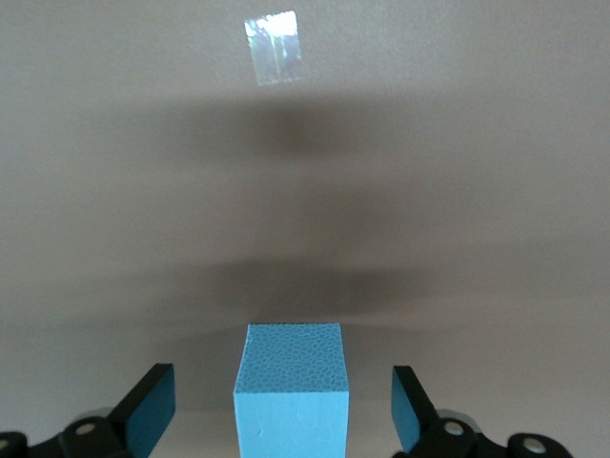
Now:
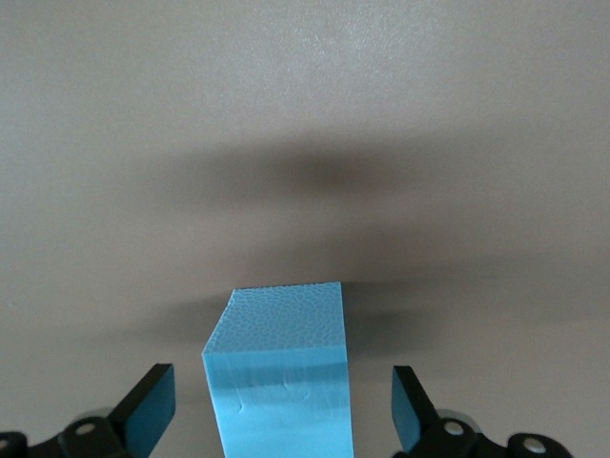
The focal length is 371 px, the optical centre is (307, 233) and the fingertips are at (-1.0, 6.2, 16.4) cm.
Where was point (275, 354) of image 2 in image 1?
[293, 396]
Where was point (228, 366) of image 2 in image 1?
[254, 404]
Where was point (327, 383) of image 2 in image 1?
[331, 417]
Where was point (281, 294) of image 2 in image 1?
[291, 333]
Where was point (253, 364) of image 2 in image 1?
[274, 403]
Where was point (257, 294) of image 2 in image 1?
[270, 331]
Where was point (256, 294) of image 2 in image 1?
[269, 331]
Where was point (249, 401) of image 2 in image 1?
[267, 428]
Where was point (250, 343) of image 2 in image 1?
[272, 384]
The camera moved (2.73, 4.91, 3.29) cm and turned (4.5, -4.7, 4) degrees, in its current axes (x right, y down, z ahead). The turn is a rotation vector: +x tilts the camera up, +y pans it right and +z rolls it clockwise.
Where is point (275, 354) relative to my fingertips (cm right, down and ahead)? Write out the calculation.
Same point in image 1: (293, 396)
Lens distortion: small
Corrected for the turn = (293, 396) rotated by (-4.5, 4.7, -4) degrees = (336, 432)
Disparity in y = 432 − 354 = 78 px
Pixels from centre = 432 − 233 = 199 px
Depth = (focal length × move down − pixels from centre × move ahead) / disparity = (371 × 4.91 − 199 × 3.29) / 78 = (1821.61 − 654.71) / 78 = 1166.9 / 78 = 15.0 cm
Right of the camera = (x − centre x) × depth / focal length = (275 − 307) × 15.0 / 371 = -1.3 cm
Down from the camera = (y − centre y) × depth / focal length = (354 − 233) × 15.0 / 371 = 4.9 cm
From the fingertips = (right, down, depth) − fingertips = (-1.3, 4.9, 15.0) − (-1.0, 6.2, 16.4) = (-0.3, -1.3, -1.4) cm
Between the fingers? maybe
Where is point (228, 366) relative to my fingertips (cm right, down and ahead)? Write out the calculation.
Same point in image 1: (254, 404)
Lens distortion: small
Corrected for the turn = (254, 404) rotated by (-4.5, 4.7, -4) degrees = (297, 442)
Disparity in y = 442 − 366 = 76 px
Pixels from centre = 442 − 233 = 209 px
Depth = (focal length × move down − pixels from centre × move ahead) / disparity = (371 × 4.91 − 209 × 3.29) / 76 = (1821.61 − 687.61) / 76 = 1134 / 76 = 14.9 cm
Right of the camera = (x − centre x) × depth / focal length = (228 − 307) × 14.9 / 371 = -3.2 cm
Down from the camera = (y − centre y) × depth / focal length = (366 − 233) × 14.9 / 371 = 5.3 cm
From the fingertips = (right, down, depth) − fingertips = (-3.2, 5.3, 14.9) − (-1.0, 6.2, 16.4) = (-2.2, -0.9, -1.5) cm
Between the fingers? maybe
